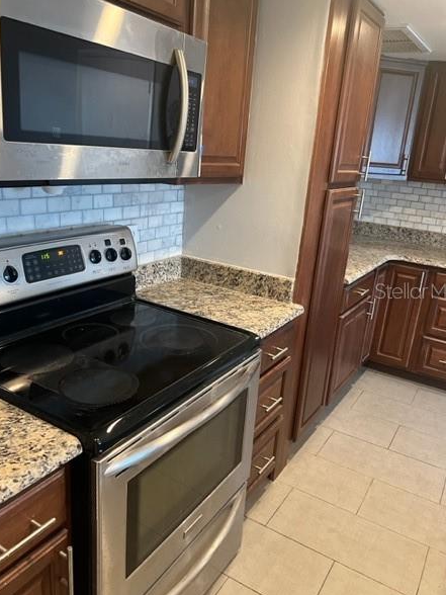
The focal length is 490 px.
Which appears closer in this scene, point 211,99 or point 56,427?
point 56,427

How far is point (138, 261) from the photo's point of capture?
1.96 m

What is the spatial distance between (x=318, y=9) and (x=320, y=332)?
1.34 m

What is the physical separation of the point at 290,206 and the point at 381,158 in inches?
62.7

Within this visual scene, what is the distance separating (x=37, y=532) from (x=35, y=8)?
3.53 feet

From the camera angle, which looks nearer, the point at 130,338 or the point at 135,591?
the point at 135,591

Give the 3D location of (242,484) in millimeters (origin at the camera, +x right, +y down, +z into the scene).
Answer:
(69, 668, 1769)

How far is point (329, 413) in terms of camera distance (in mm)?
2926

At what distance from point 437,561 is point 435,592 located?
0.53ft

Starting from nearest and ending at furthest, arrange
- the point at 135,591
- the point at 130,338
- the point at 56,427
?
1. the point at 56,427
2. the point at 135,591
3. the point at 130,338

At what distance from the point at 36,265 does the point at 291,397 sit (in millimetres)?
1262

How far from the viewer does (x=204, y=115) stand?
1642 mm

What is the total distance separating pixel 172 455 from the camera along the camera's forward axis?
1.31 m

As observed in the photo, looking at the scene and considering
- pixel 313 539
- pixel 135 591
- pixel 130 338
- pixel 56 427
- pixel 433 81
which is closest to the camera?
pixel 56 427

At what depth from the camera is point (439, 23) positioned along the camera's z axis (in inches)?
86.8

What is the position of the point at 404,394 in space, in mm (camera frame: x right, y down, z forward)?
(1190, 634, 3229)

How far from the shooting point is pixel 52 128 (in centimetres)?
112

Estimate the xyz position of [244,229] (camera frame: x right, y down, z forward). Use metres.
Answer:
(0.09, -0.29, 2.06)

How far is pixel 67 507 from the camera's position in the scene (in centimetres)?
108

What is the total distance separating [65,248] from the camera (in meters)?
1.56

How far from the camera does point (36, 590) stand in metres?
1.05

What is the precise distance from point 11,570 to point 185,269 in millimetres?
1462
